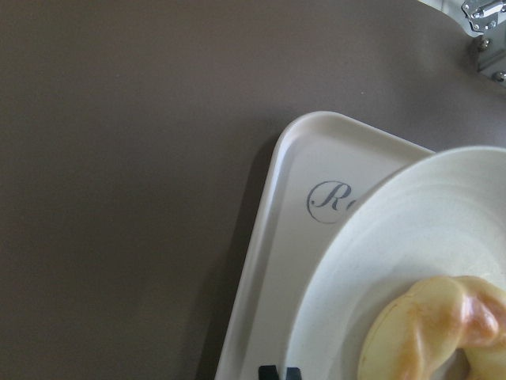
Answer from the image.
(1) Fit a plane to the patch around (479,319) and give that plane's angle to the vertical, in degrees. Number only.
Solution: 88
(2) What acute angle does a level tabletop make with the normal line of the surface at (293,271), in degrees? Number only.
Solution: 72
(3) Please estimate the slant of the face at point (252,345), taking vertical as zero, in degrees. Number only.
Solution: 75
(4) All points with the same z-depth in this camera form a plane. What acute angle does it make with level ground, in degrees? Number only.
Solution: 22
